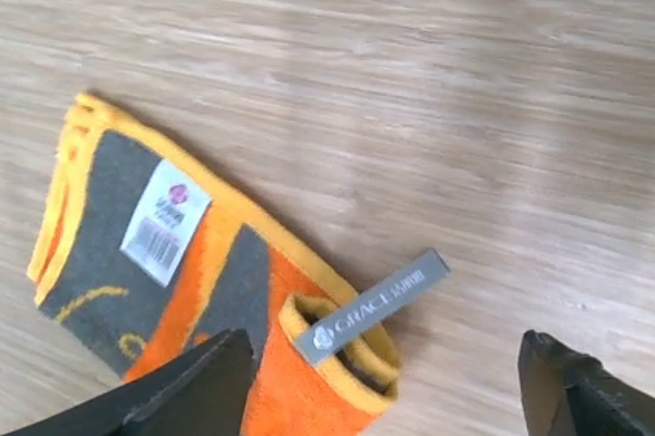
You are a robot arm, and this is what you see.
Would the towel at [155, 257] remain out ahead of the end effector after it moves 0.2 m forward?
(A) No (B) Yes

A

What distance is the white barcode label at [172, 203] from the camera at?
(A) 0.382 m (B) 0.273 m

B

What's the horizontal offset of the white barcode label at [172, 203] from the tool tip in this view?
(A) 0.098 m to the left (B) 0.098 m to the right

A

On which side, left or right, of the fingers is the towel?
(A) right (B) left

B

